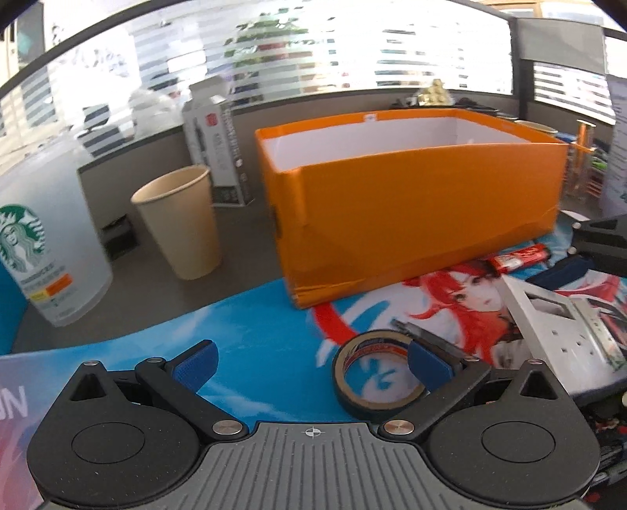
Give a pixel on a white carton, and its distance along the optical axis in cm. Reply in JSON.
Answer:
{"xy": [216, 141], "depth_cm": 33.6}

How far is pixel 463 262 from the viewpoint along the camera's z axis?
230 millimetres

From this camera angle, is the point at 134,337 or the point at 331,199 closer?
the point at 331,199

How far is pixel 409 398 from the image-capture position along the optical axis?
139 millimetres

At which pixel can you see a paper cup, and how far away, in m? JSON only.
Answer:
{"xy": [180, 224], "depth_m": 0.232}

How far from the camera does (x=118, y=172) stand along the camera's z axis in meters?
0.35

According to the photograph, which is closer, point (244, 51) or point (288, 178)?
point (288, 178)

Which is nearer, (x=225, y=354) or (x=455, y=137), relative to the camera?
(x=225, y=354)

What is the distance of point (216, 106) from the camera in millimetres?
301

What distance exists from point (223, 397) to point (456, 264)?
206 mm

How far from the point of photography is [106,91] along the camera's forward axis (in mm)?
285

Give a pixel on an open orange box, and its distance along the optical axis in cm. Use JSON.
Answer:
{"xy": [412, 200], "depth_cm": 18.1}

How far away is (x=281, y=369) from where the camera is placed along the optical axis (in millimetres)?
175

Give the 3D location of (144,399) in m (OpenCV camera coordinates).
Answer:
(-0.055, 0.041, 0.076)

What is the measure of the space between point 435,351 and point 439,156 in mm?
124

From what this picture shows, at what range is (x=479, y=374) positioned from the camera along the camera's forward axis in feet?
0.26

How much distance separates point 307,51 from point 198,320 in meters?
0.41

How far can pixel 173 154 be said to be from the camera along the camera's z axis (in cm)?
37.0

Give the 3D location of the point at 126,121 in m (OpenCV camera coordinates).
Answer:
(-0.278, -0.220, 0.325)

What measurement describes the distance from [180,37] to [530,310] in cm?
49.6
